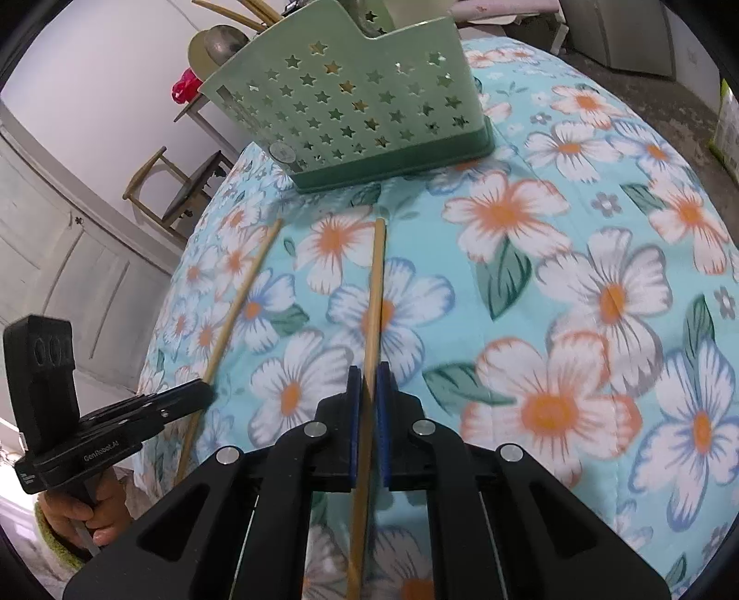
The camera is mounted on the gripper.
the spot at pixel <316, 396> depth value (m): 0.134
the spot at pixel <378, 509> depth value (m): 0.094
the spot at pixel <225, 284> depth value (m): 0.225
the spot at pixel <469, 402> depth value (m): 0.100
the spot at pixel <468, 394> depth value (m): 0.102
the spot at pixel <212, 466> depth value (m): 0.060
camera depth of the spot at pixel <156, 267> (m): 1.438
